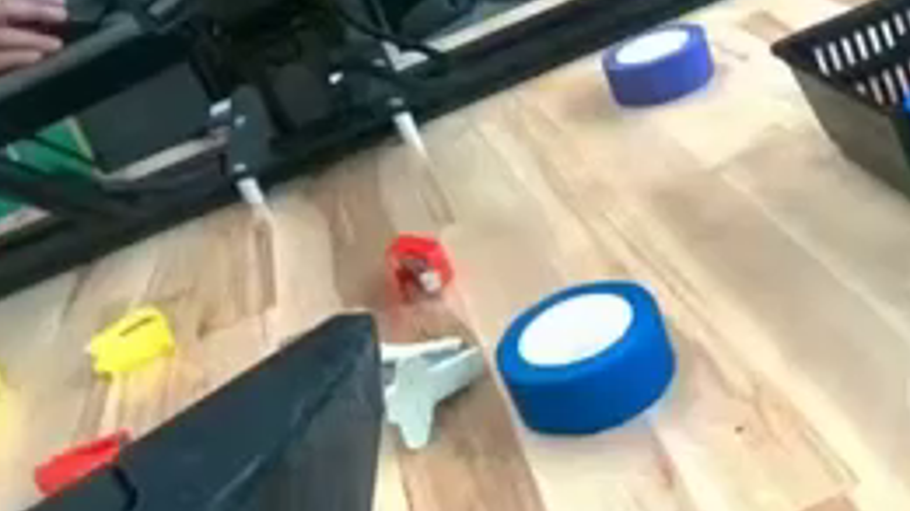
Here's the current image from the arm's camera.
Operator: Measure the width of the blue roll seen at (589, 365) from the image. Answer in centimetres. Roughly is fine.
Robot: 6
